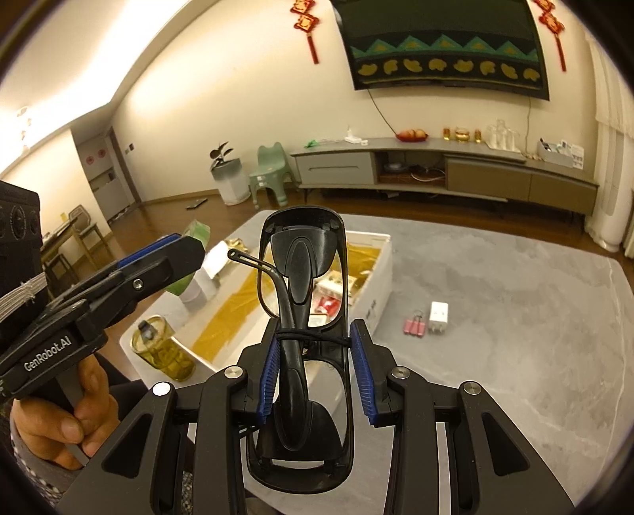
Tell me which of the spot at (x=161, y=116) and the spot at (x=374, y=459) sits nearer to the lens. The spot at (x=374, y=459).
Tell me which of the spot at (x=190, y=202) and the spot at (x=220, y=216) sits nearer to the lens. The spot at (x=220, y=216).
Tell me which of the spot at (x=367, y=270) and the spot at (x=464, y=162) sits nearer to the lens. The spot at (x=367, y=270).
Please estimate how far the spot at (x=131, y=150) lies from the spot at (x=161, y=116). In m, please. 1.68m.
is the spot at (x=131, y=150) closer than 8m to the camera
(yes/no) Yes.
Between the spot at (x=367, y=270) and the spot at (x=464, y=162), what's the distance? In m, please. 1.23m.
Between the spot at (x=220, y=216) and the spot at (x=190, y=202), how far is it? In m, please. 1.19m.
